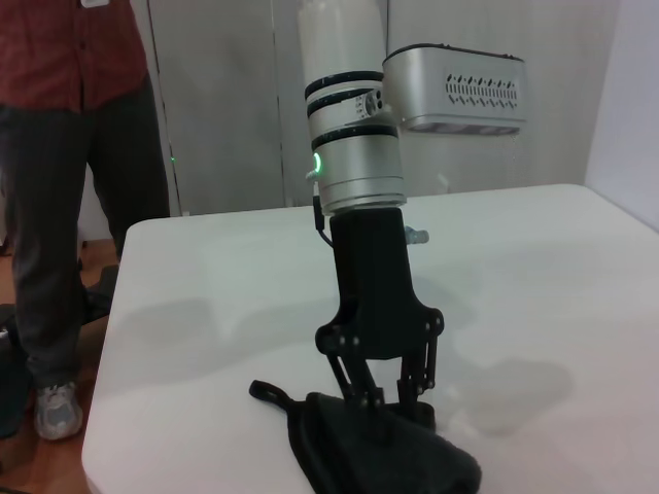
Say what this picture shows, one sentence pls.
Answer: A white robot arm with a black gripper reaches down to a dark, soft-looking item on a white table while someone stands nearby.
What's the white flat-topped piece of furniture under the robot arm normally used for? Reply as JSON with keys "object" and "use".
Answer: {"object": "table", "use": "holding things up on a flat surface for work"}
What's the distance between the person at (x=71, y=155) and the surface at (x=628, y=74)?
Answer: 35.7 inches
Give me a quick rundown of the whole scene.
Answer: A robot arm with a white body and black gripper is pointed down at a dark fabric-like item on a white table. A person in a dark red top and dark trousers stands at the left, with their head out of frame. Behind the table are pale grey panels, and a reddish-brown floor shows at the lower left.
